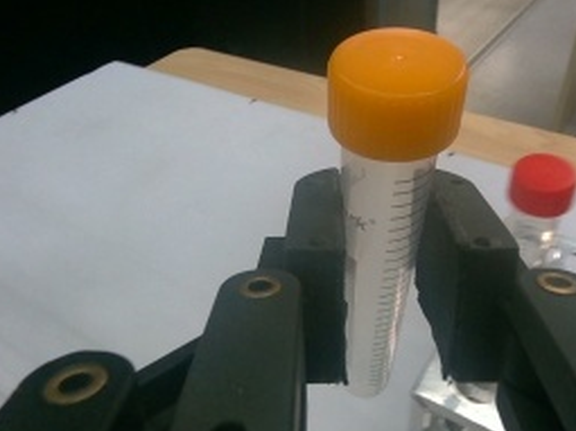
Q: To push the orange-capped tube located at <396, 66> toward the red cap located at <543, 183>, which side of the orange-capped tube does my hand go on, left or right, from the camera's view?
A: left
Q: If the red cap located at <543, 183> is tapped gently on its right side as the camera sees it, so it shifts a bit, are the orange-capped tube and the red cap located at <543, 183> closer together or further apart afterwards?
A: closer together
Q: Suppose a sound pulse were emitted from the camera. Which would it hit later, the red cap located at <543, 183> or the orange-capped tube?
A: the red cap
